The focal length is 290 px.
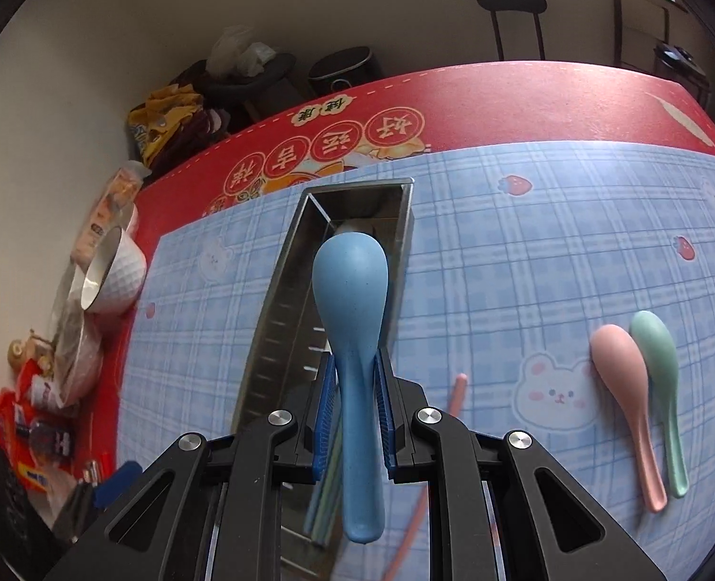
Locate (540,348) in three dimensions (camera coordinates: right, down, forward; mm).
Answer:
(120, 38, 163)

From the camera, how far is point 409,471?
6.6cm

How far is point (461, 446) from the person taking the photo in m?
0.07

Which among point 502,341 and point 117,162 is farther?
point 117,162

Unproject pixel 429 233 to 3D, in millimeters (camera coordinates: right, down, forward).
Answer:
(58, -45, 228)

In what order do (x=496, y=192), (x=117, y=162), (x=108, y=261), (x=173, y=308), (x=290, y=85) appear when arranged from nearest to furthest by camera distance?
(x=496, y=192) → (x=173, y=308) → (x=108, y=261) → (x=117, y=162) → (x=290, y=85)

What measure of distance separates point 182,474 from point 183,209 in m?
0.47

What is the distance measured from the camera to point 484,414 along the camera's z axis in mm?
161

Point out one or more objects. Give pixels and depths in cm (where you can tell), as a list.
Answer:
- green spoon (657, 365)
- pink spoon (626, 384)
- blue spoon (351, 300): 12.4 cm

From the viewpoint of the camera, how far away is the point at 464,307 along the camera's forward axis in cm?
19.5

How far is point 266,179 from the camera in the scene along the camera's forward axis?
1.133 ft

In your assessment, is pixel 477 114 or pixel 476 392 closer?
pixel 476 392

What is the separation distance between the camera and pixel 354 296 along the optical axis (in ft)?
0.41

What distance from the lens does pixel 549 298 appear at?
17.3 centimetres

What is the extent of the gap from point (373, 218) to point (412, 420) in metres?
0.20

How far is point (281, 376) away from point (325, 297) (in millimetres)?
120

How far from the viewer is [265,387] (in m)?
0.20

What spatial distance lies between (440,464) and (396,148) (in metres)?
0.29
